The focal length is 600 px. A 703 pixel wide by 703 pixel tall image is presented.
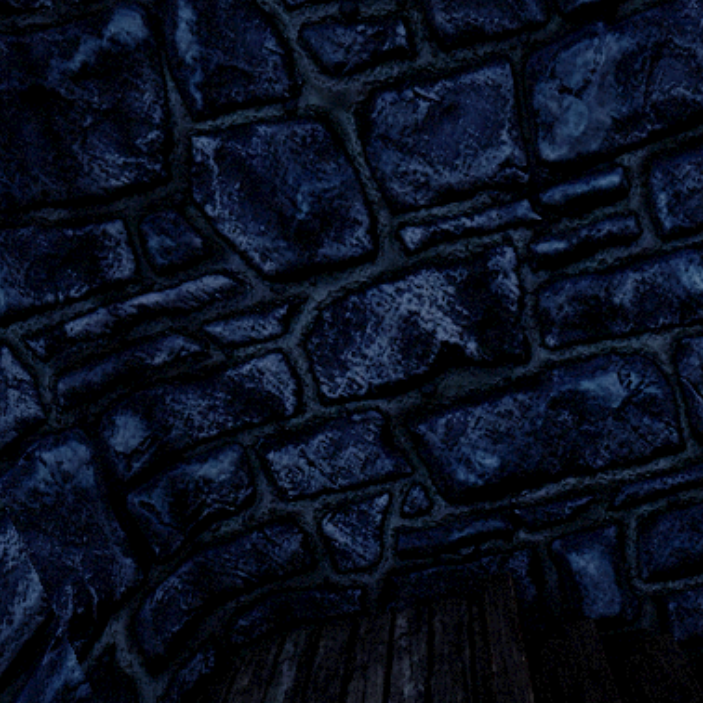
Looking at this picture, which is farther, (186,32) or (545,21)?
(186,32)

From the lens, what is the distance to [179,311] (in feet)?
10.0

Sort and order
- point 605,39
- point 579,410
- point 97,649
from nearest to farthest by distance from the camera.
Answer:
point 605,39 < point 97,649 < point 579,410

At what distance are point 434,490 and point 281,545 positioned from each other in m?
0.86

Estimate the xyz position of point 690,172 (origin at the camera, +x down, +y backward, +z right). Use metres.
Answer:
(-0.83, -2.51, 1.57)

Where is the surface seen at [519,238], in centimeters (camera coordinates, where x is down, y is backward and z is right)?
(-54, -271, 80)

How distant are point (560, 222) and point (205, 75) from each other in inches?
70.7

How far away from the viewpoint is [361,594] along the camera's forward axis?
336 centimetres

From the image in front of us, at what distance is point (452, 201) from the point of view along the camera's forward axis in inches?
107

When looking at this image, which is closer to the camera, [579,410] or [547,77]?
[547,77]

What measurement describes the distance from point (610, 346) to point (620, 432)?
443mm

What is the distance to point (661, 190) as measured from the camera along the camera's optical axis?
2.55 meters

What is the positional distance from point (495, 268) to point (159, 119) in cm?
174

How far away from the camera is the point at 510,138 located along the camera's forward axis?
8.49 feet

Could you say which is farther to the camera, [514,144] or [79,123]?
[79,123]

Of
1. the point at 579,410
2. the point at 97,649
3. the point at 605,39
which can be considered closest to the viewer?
the point at 605,39

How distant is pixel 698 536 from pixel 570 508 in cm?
67

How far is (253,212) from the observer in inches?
113

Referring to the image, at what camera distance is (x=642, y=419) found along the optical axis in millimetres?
2868

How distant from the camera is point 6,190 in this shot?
2.61m

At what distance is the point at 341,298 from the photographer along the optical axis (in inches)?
115

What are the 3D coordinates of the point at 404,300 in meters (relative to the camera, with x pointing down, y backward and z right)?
(-0.26, -2.88, 0.27)

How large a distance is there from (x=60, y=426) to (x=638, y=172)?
2.76 meters
